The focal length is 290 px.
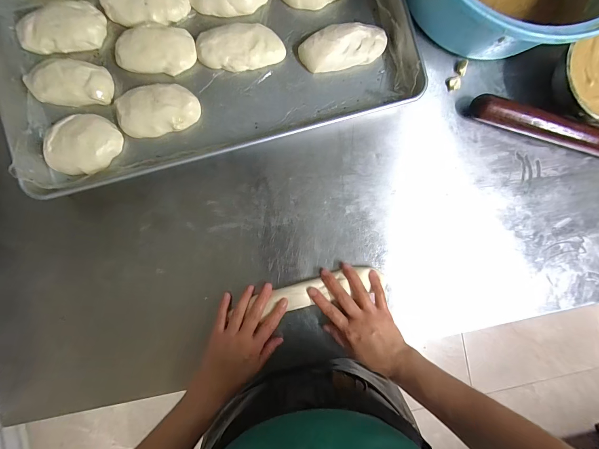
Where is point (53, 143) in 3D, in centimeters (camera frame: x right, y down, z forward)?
(-35.4, -11.6, 42.5)

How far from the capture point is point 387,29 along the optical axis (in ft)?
1.567

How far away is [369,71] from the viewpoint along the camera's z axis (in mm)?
489

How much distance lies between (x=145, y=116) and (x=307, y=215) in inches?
11.09

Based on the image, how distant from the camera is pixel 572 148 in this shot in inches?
20.02

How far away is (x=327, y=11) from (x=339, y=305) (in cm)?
47.2

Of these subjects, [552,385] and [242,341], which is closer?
[242,341]

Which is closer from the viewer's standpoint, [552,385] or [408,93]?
[408,93]

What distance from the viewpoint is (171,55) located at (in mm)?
443

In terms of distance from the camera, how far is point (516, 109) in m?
0.477

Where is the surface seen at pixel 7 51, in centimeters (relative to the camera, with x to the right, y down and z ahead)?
(-42.0, -25.0, 42.5)

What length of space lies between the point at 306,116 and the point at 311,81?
59mm

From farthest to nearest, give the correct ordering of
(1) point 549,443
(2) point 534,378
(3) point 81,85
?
(2) point 534,378 → (3) point 81,85 → (1) point 549,443

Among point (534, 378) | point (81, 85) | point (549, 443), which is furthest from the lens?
point (534, 378)

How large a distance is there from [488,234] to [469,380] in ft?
3.841

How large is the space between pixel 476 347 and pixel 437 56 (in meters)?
1.432

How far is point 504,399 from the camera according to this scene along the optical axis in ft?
4.635

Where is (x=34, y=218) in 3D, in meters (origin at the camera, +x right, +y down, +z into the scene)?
(-0.449, -0.010, 0.501)

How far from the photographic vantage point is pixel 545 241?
0.507 metres

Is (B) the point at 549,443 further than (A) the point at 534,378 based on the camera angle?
No

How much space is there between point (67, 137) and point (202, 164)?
18.9 cm

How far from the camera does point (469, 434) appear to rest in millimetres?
353

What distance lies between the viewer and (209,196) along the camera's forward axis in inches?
18.43
